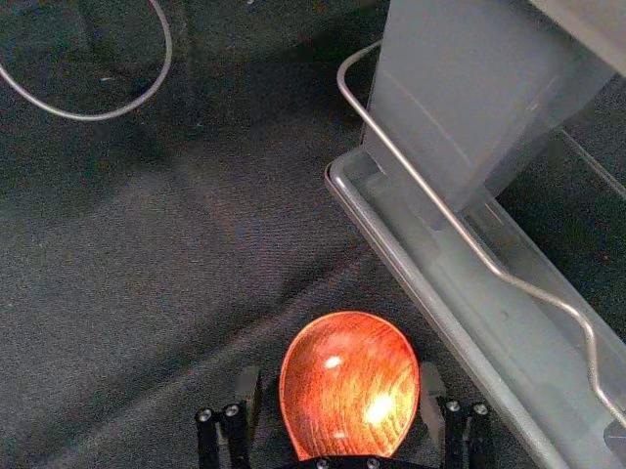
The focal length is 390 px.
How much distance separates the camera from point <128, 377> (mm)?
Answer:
Around 190 millimeters.
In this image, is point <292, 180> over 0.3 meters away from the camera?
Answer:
No
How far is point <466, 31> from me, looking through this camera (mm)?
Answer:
104 millimeters.
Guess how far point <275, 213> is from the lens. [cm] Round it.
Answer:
That's 23 centimeters.
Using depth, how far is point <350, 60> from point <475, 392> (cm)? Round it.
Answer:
Just about 17 centimeters.
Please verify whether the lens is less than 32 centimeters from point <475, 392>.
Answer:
Yes
